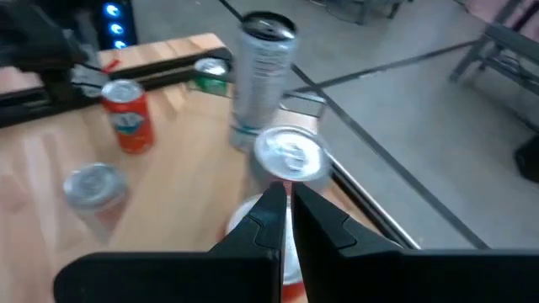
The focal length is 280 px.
If the arm must stay on the far side of the green can at (208,66) from the red can at (122,92), which side of the green can at (208,66) should it be on, right or left? Return JSON.
Answer:
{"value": "right"}
If you average the pixel positions of the red can at (122,92) and the green can at (208,66), is the result to the left or right of the red can at (122,92)? Return JSON.
Answer:
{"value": "right"}
